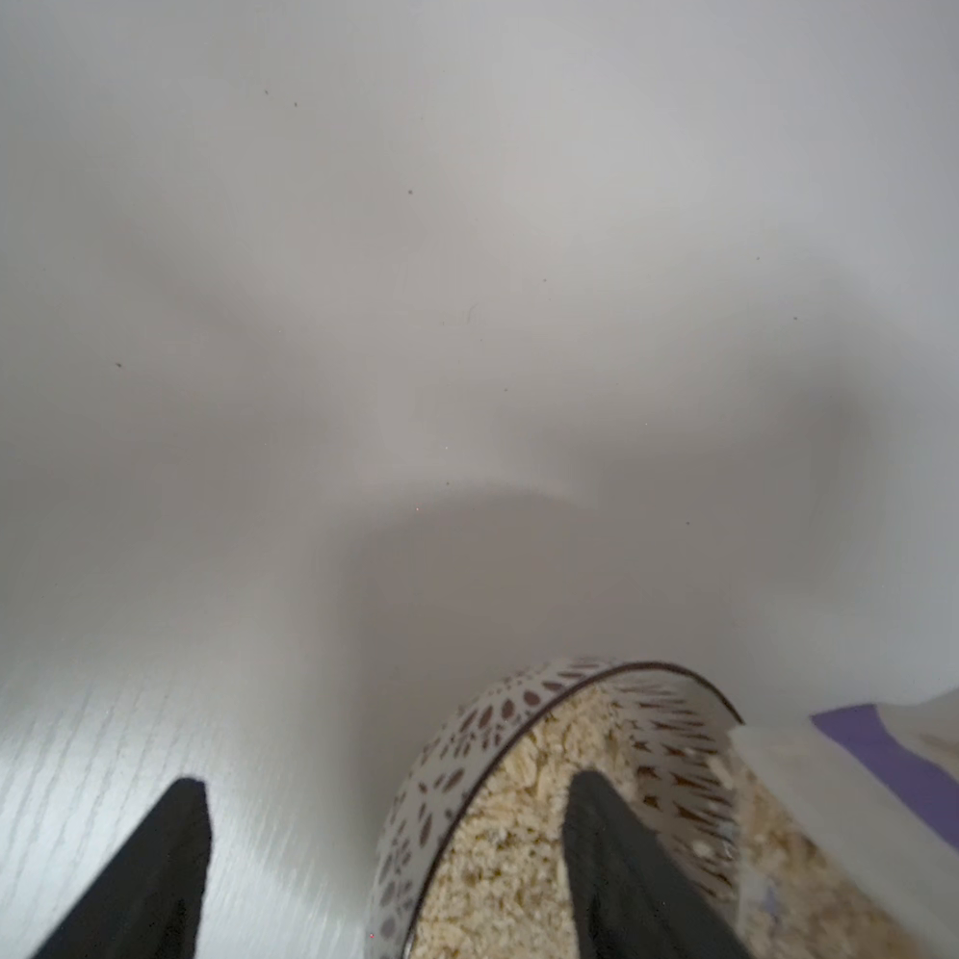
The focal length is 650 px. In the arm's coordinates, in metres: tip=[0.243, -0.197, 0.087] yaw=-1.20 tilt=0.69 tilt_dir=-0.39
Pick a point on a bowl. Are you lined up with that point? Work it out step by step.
Bowl: at (681, 716)
Where the gripper would land if lowered straight down: (251, 644)
Gap right in the picture ~ 0.098 m
Gap up in the picture ~ -0.021 m
Picture right, in the arm's axes = (cos(yaw), sin(yaw)) = (cos(-1.20), sin(-1.20)) = (0.362, -0.932)
Picture up, in the arm's axes = (-sin(yaw), cos(yaw)) = (0.932, 0.362)
Move = gap right * picture right + gap up * picture up = 0.098 * (0.362, -0.932) + (-0.021) * (0.932, 0.362) = (0.016, -0.099) m
Target = tip + move = (0.243, -0.197) + (0.016, -0.099) = (0.259, -0.296) m
Distance to move = sqrt(0.016**2 + (-0.099)**2) = 0.100 m
Lined up (within 0.02 m)? 0.100 >= 0.02, so no
